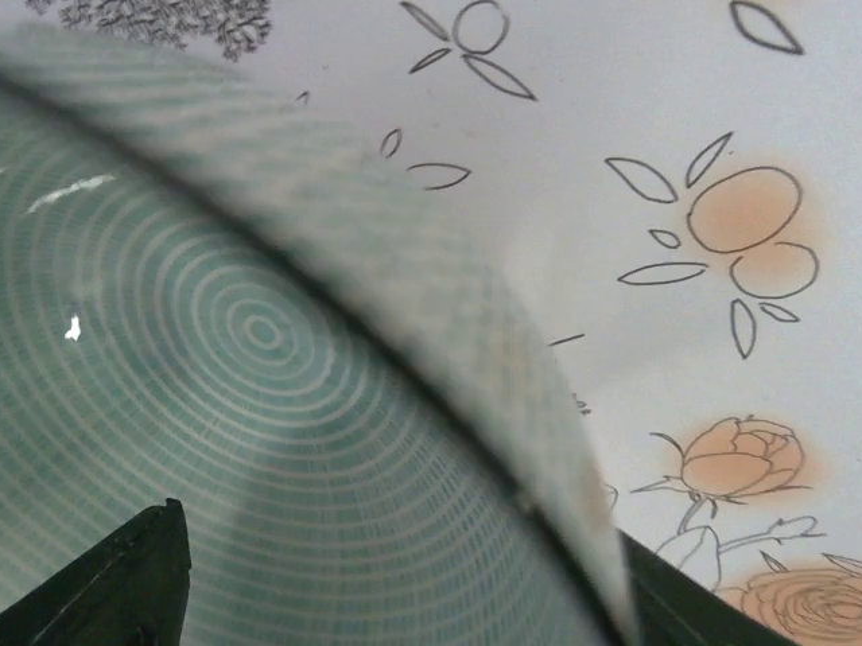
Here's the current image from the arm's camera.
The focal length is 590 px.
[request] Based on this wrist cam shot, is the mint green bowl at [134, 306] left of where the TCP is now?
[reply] Yes
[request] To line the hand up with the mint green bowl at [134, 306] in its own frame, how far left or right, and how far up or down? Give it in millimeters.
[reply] Left by 43 millimeters and up by 28 millimeters
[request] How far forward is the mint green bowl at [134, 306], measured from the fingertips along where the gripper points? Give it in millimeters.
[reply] Approx. 29 millimeters
